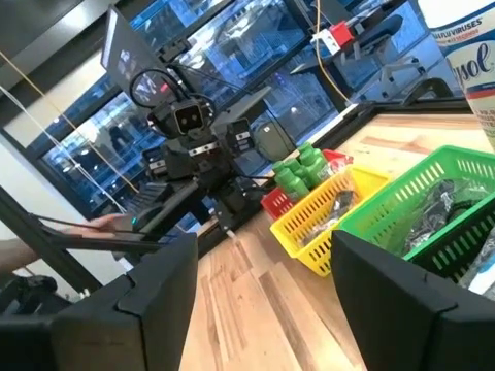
The side-to-side move that centers the gripper on the green tray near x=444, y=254 is 16.4 centimetres to the right.
Aligning the fingers with the green tray, as seen in the wrist camera, takes a vertical move of 9.6 centimetres down.
The camera sees the green tray at a depth of 28.0 centimetres.
